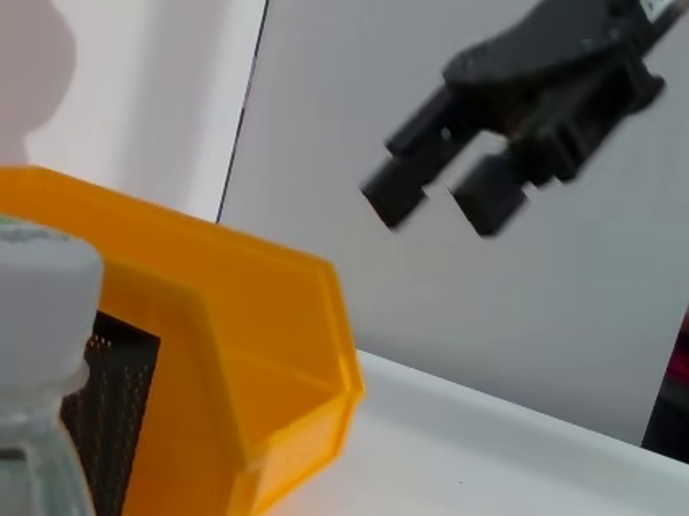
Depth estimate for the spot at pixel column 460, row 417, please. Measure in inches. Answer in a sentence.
Seen from the camera, the spot at pixel column 460, row 417 lies at a depth of 27.8 in.

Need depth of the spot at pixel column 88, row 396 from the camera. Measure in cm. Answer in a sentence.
From the viewpoint of this photo, the spot at pixel column 88, row 396 is 32.4 cm away.

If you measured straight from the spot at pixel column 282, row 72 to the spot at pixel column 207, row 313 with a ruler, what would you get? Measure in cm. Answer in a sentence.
distance from the spot at pixel column 282, row 72 to the spot at pixel column 207, row 313 is roughly 49.1 cm

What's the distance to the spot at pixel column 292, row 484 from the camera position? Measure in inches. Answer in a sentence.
The spot at pixel column 292, row 484 appears at a camera distance of 17.6 in.

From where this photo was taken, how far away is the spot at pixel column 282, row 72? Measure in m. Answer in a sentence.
The spot at pixel column 282, row 72 is at a depth of 0.839 m.

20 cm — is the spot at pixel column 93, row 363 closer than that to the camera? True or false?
False.

